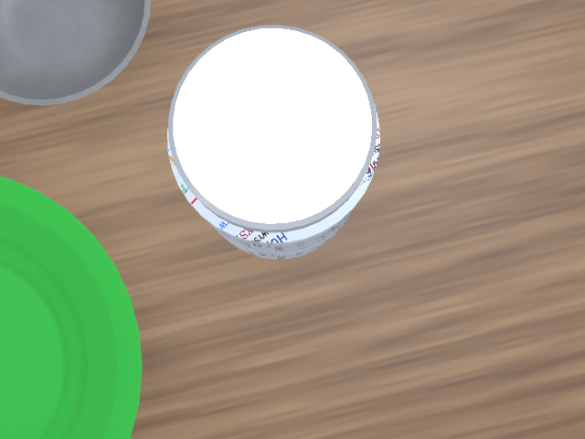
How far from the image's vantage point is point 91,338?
37.9 centimetres

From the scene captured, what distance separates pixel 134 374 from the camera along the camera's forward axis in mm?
369

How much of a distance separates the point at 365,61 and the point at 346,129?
0.493 ft

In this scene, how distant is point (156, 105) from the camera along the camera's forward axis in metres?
0.403

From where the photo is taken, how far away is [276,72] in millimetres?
269

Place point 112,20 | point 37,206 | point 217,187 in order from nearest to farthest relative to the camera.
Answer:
point 217,187
point 37,206
point 112,20

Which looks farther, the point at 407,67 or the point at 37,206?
the point at 407,67

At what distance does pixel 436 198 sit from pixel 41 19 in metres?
0.229

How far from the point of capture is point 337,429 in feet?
1.264

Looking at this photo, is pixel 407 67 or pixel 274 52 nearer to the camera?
pixel 274 52

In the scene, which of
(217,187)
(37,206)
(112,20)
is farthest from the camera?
(112,20)

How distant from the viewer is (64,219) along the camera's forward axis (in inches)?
14.87

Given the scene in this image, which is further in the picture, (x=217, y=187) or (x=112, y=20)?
(x=112, y=20)

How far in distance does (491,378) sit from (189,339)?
0.155 m

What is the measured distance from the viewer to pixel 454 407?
387 millimetres

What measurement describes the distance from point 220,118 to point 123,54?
0.464ft

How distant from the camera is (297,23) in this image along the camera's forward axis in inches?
16.07

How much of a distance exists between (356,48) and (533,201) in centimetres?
12.3

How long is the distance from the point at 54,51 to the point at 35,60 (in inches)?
0.44

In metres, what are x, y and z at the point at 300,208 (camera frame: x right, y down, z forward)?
(0.003, -0.004, 0.264)

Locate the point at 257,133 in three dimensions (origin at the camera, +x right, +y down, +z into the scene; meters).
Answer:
(-0.012, -0.030, 0.266)

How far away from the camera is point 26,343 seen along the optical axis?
386 millimetres

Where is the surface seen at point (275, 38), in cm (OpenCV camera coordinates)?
(-0.6, -6.4, 27.0)
